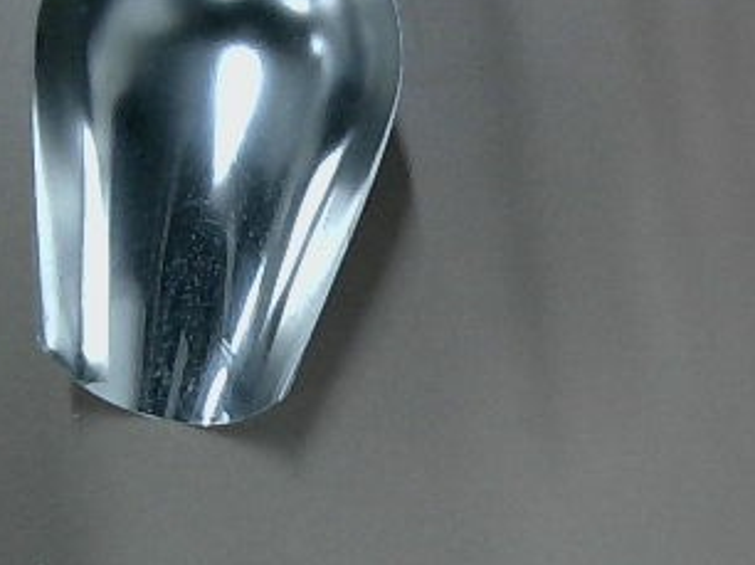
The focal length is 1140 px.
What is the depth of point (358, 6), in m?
0.304
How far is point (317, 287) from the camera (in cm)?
31.6
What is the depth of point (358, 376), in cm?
34.0
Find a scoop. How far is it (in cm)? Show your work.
Location: (220, 16)
Edges: (33, 127), (385, 139)
Apparent size = √((385 - 33)² + (139 - 127)²) = 352 px
Real size ≈ 9.4 cm
Depth = focal length · real size / apparent size = 1140 · 9.4 / 352 = 30.4 cm
